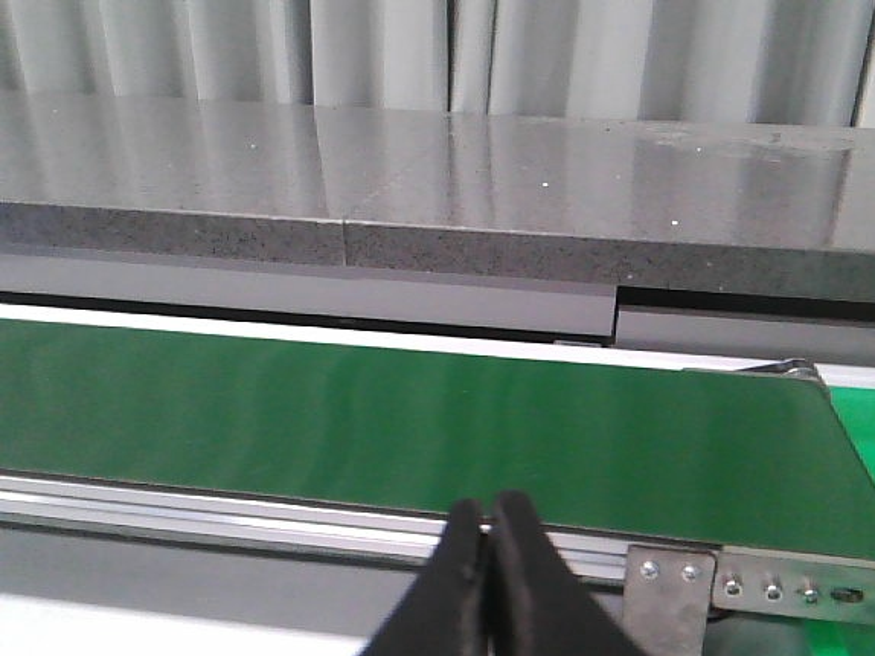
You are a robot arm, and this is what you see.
Measured sideways from the fingers, the position of the bolted end bracket at column 668, row 580 is 0.069 m to the right.
The up/down offset of the bolted end bracket at column 668, row 580 from the tool axis, in the gripper's own frame, is 0.120 m down.
The bolted end bracket at column 668, row 580 lies ahead of the gripper tips, along the gripper axis, by 0.150 m.
